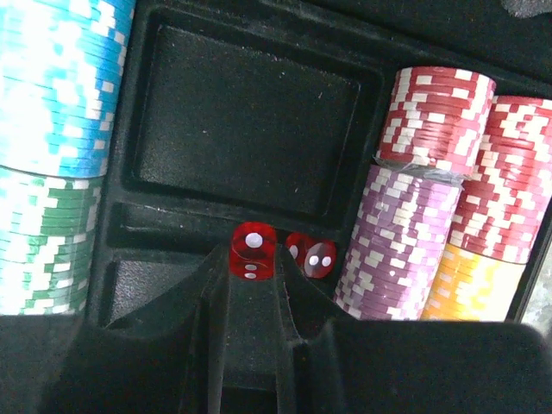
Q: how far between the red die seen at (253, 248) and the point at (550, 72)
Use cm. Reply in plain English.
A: Between the red die seen at (253, 248) and the point at (550, 72), the distance is 14.3 centimetres.
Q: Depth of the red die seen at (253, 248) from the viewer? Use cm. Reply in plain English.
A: From where the picture was taken, the red die seen at (253, 248) is about 13.1 centimetres away.
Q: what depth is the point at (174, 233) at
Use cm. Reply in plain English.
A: Relative to the camera, the point at (174, 233) sits at a depth of 16.8 centimetres.
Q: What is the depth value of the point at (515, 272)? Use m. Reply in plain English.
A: The camera sees the point at (515, 272) at a depth of 0.166 metres.
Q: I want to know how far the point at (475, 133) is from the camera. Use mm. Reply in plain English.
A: The range from the camera to the point at (475, 133) is 146 millimetres.
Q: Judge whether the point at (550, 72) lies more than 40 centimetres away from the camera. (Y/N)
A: N
